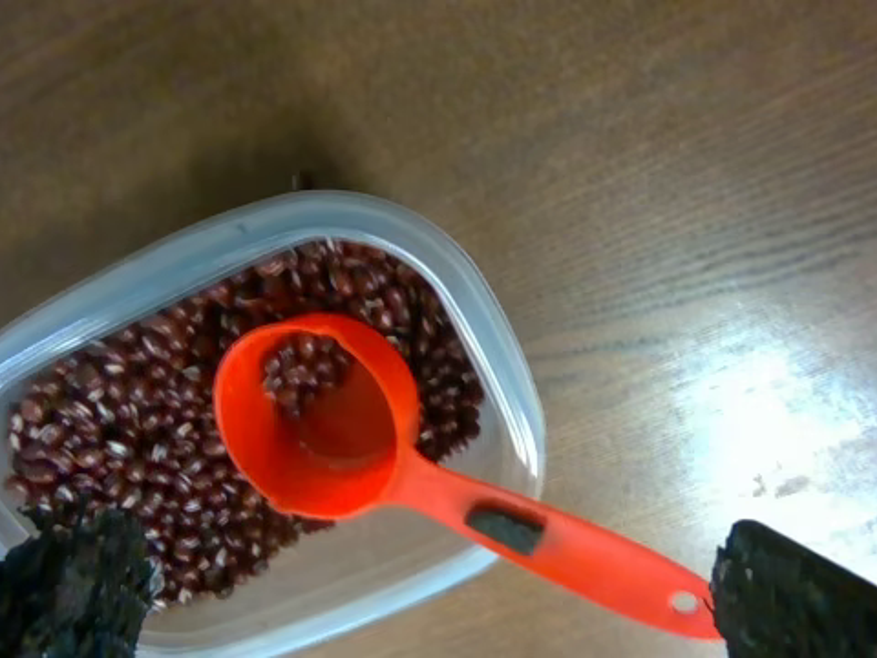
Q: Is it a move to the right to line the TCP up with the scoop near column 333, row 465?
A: no
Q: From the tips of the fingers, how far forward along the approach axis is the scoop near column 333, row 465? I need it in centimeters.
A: About 7.8 cm.
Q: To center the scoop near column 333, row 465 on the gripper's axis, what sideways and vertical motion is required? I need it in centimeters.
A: 3.4 cm to the left; 4.5 cm down.
